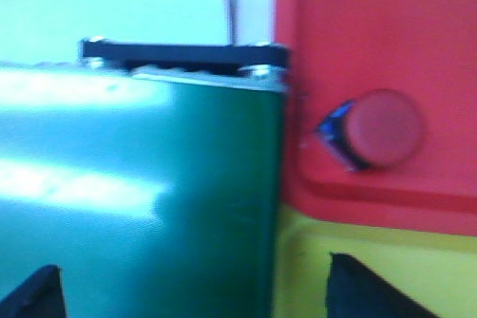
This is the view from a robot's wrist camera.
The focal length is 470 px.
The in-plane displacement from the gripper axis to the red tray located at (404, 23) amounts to 14cm to the right and 5cm up.
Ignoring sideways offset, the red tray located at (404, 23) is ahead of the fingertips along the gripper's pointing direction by 23cm.
